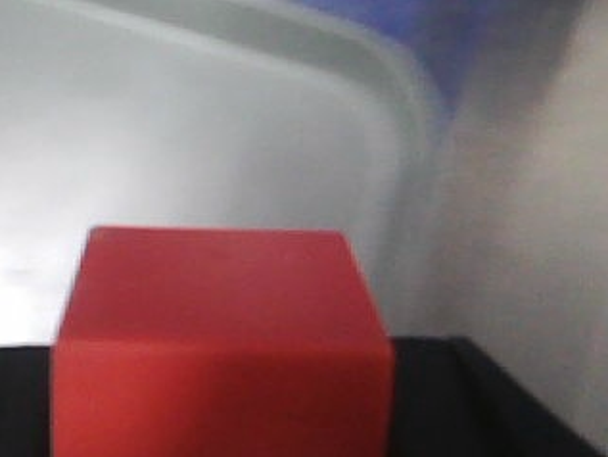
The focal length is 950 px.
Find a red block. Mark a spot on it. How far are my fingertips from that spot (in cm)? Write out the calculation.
Where the fingertips would meet: pixel (213, 387), depth ≈ 12.0 cm
Red block: pixel (225, 356), depth ≈ 8.7 cm
Ahead = object depth - fingertip depth = 8.7 - 12.0 = -3.3 cm
Right of the fingertips ≈ 0.1 cm
Down from the fingertips ≈ -1.1 cm
Straight-line distance = sqrt(ahead^2 + right^2 + down^2) = sqrt((-3.3)^2 + 0.1^2 + (-1.1)^2) = 3.5 cm
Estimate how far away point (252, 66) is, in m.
0.244
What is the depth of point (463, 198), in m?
0.246
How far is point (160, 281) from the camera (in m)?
0.101
